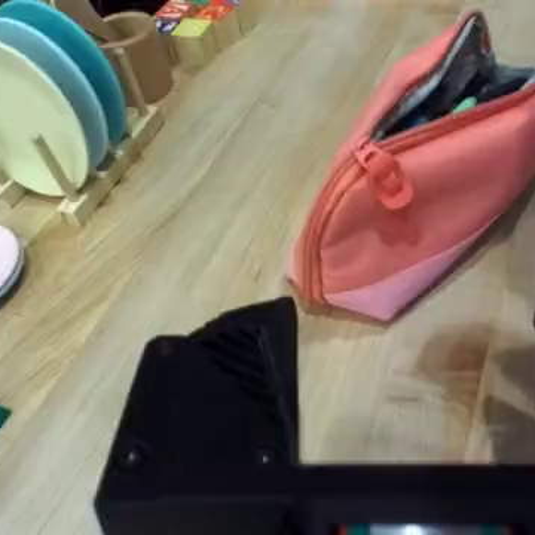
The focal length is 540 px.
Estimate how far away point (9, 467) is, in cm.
28.9
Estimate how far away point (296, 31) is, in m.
0.535
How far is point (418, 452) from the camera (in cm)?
27.1
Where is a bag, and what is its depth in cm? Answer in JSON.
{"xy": [428, 179], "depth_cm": 28.4}
